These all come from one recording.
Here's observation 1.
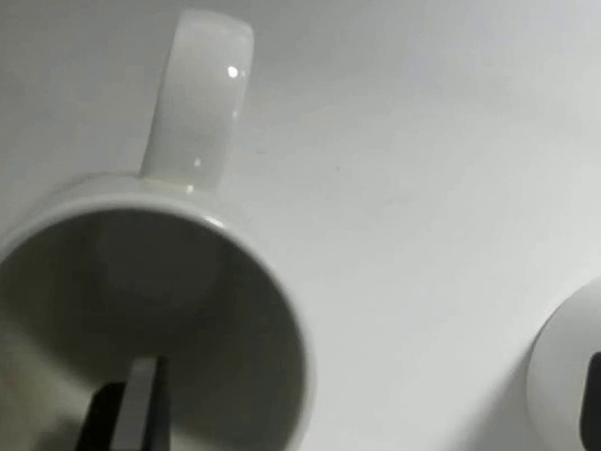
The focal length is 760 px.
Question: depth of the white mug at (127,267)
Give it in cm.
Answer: 23 centimetres.

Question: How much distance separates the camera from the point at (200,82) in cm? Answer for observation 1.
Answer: 15 centimetres.

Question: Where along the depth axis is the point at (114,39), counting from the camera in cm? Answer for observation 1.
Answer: 22 centimetres.

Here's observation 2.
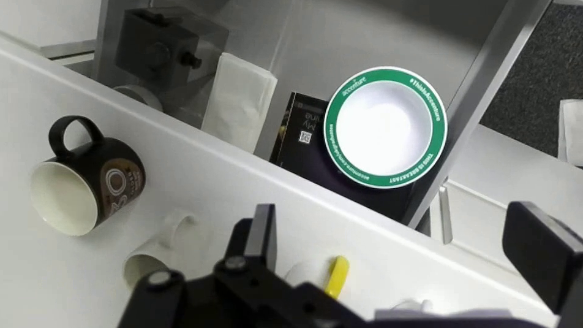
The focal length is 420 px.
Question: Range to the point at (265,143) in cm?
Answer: 68 centimetres.

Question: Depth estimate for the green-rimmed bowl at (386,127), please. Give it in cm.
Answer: 61 centimetres.

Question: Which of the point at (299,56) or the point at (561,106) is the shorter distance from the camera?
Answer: The point at (299,56).

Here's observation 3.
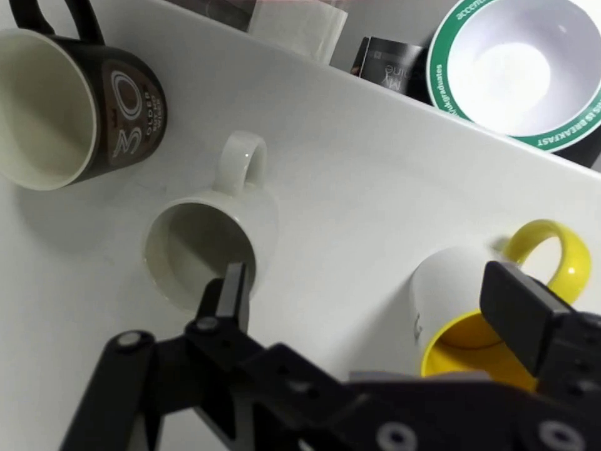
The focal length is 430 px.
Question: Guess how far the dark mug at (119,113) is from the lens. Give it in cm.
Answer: 25 centimetres.

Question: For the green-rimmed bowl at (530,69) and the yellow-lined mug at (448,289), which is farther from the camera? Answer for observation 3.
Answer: The green-rimmed bowl.

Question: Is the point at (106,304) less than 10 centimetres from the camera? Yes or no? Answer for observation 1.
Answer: No.

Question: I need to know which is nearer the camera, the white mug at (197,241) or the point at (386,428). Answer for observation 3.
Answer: The point at (386,428).

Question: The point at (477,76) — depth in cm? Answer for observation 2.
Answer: 54 centimetres.

